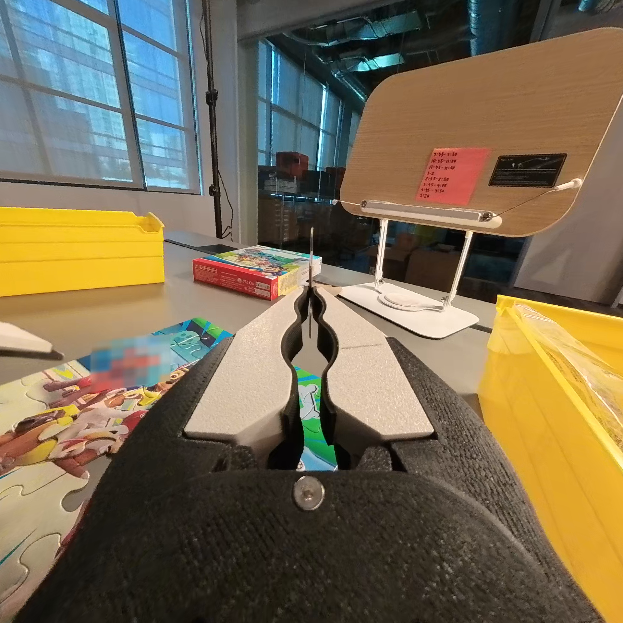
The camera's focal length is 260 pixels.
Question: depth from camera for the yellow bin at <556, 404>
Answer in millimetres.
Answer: Approximately 124 mm.

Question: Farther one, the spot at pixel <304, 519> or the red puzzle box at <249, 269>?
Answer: It's the red puzzle box at <249, 269>.

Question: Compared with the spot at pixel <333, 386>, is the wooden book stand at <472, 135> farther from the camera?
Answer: Yes

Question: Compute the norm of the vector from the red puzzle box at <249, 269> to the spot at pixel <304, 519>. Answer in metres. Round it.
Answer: Best guess: 0.45 m.

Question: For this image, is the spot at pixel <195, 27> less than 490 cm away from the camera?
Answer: Yes

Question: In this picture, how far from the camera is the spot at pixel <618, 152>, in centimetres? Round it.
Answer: The camera is 264 cm from the spot at pixel <618, 152>.

